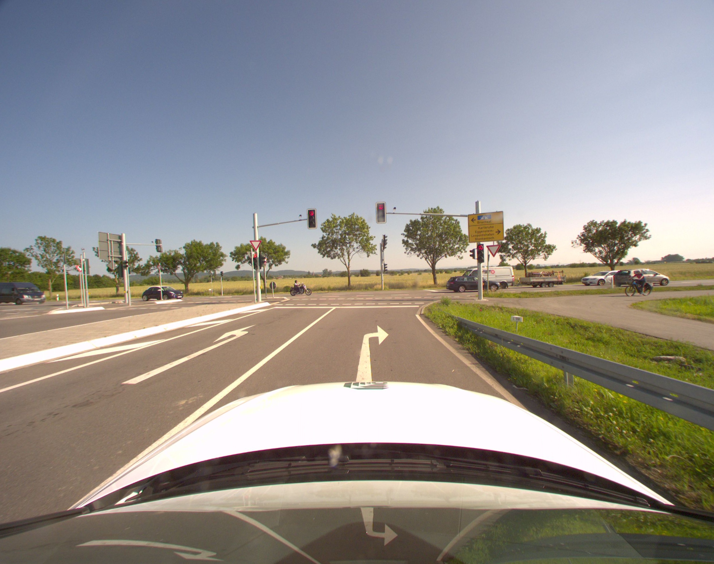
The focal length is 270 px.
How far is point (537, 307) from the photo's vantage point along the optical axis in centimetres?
1322

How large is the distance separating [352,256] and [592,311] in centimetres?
3478

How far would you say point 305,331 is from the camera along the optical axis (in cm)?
764

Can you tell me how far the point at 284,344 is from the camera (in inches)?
247

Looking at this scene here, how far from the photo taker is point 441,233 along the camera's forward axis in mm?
39016

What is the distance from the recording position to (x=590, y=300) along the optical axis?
15.6 metres

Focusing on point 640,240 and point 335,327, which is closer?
point 335,327

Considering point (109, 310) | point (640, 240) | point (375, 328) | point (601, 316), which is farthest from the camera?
point (640, 240)

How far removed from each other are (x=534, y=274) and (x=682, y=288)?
32.7ft

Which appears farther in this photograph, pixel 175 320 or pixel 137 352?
pixel 175 320

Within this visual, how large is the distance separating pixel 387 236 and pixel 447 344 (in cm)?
2389

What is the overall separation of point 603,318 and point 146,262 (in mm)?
58716

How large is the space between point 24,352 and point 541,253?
50607mm

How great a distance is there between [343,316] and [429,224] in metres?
32.1

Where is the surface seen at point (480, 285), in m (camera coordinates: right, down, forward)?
(10.40, 0.47, 23.49)

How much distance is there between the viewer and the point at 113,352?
5754 millimetres

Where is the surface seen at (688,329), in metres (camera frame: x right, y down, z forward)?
(10.12, 1.51, 8.27)

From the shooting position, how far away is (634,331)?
811 cm

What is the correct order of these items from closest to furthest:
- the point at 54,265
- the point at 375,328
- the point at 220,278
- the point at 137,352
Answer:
the point at 137,352 → the point at 375,328 → the point at 220,278 → the point at 54,265

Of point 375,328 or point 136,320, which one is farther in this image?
point 136,320

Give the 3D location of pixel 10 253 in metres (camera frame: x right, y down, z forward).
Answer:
(-70.51, -5.36, 53.61)

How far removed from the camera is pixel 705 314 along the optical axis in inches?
406

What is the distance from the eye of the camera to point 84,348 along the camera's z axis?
597 centimetres
